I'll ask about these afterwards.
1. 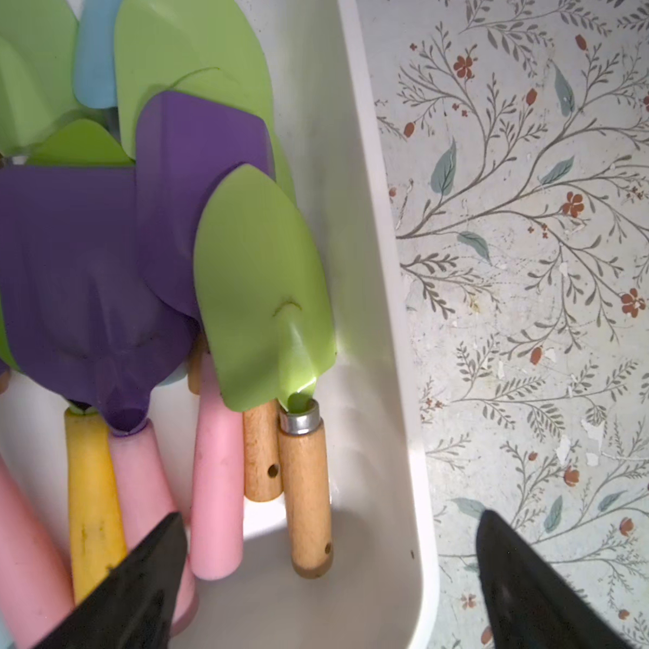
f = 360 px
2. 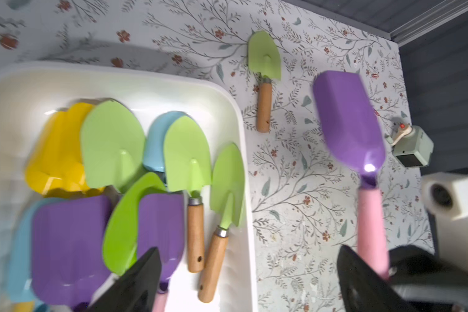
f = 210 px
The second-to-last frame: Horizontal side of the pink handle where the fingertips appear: right
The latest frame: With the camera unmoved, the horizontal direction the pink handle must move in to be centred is left.
